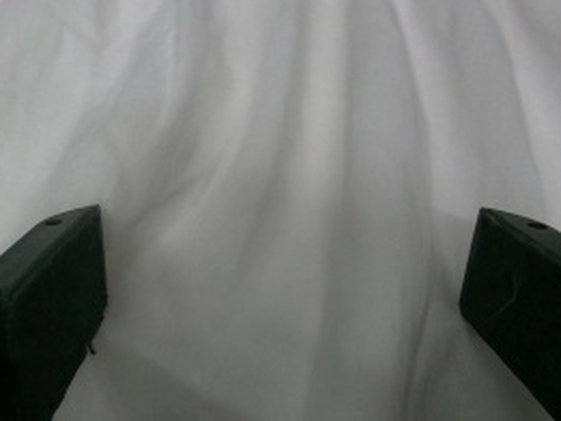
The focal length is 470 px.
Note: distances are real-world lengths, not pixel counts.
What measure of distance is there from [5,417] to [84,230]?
0.122ft

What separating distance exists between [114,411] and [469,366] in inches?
2.81

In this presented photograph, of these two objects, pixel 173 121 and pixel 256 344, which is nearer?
pixel 256 344

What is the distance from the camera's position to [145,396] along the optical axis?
0.091 m

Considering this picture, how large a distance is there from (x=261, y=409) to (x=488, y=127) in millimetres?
91

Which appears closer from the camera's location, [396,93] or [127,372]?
[127,372]

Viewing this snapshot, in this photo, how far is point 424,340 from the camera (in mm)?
98

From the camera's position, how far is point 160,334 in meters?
0.096

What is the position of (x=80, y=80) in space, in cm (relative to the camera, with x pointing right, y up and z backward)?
(-5.8, 3.8, -13.1)

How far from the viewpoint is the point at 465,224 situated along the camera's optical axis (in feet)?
0.370

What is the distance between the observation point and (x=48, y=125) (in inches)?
4.80

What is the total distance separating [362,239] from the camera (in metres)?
0.106

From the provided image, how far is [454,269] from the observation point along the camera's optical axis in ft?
0.351

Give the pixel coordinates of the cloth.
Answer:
(267, 119)

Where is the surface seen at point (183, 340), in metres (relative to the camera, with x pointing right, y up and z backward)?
(-0.020, -0.027, -0.095)

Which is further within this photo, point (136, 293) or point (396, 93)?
point (396, 93)

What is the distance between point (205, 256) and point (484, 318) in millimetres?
59

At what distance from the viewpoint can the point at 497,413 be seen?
94 millimetres
